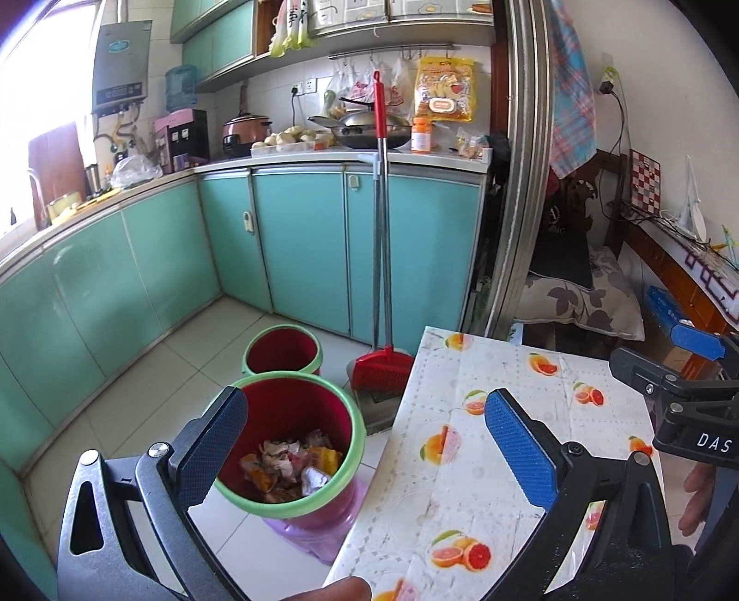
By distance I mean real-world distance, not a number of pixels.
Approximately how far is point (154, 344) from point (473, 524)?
4.902 feet

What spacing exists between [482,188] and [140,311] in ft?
4.782

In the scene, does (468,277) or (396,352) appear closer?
(468,277)

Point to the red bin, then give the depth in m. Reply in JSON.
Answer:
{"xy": [296, 444], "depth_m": 0.421}

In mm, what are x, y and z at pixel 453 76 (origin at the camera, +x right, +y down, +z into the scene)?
(359, -905, 820)

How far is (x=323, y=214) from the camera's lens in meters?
0.930

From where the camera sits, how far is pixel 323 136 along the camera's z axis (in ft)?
3.376

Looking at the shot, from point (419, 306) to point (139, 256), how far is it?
1.210 meters

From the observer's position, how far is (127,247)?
892 millimetres

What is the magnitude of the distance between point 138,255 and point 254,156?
680 mm

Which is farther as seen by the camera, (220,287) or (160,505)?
(220,287)

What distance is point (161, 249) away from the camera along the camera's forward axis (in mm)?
1068

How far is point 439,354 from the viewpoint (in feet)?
1.728

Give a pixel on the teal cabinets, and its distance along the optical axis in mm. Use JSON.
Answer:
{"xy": [300, 250], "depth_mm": 1061}

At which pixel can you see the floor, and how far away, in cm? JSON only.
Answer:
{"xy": [153, 379], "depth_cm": 98.0}

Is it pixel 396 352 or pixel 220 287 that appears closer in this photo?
pixel 396 352

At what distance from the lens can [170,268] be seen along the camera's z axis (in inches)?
45.04

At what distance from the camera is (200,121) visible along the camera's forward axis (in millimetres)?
1200

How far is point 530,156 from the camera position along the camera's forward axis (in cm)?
39.4

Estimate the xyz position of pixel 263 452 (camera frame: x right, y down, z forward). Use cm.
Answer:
(-17.0, 25.2, 41.4)

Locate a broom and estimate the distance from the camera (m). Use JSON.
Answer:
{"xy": [382, 259], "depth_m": 0.780}
